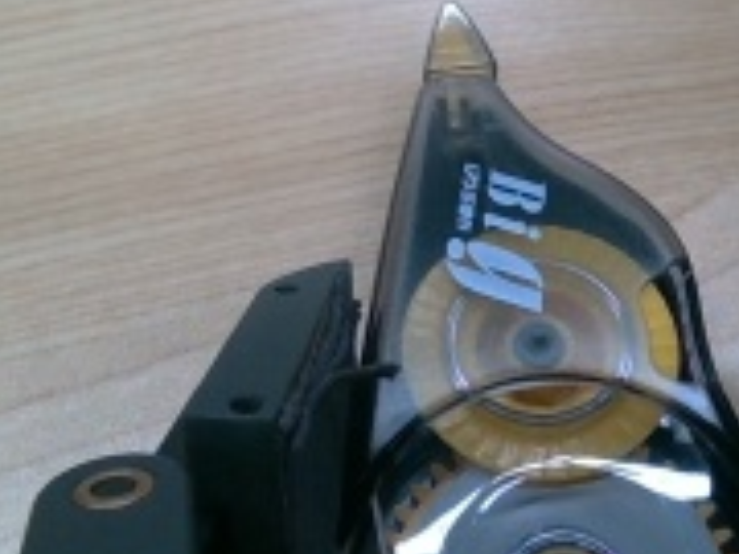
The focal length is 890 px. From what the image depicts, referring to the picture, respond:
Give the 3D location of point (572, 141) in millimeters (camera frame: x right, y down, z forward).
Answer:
(29, -19, 125)

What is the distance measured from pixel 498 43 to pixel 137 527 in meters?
0.096

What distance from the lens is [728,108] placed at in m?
0.125

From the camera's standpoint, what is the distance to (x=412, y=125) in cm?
10.4

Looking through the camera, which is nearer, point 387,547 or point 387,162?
point 387,547

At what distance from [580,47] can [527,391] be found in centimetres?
7.0

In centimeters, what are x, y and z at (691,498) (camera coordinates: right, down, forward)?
(2.9, 2.0, 7.7)

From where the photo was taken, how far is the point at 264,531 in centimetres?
6.9

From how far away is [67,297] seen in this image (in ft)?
0.401

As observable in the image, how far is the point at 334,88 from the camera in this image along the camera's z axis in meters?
0.134

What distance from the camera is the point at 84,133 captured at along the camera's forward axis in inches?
5.32

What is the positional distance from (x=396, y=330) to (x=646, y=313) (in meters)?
0.025

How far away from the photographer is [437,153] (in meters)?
0.098

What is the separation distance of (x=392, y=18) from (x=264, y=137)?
1.11 inches

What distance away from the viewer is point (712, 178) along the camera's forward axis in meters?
0.120

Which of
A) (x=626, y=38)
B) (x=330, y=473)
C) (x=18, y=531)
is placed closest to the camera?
(x=330, y=473)

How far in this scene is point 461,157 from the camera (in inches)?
3.80

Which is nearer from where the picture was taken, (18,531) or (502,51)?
(18,531)

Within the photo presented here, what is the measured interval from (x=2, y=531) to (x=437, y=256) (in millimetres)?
62

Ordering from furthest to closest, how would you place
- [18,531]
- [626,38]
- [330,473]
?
[626,38], [18,531], [330,473]

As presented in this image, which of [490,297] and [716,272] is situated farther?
[716,272]

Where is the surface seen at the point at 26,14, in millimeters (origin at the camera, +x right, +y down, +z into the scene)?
(-53, -41, 148)

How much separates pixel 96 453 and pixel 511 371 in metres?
0.055
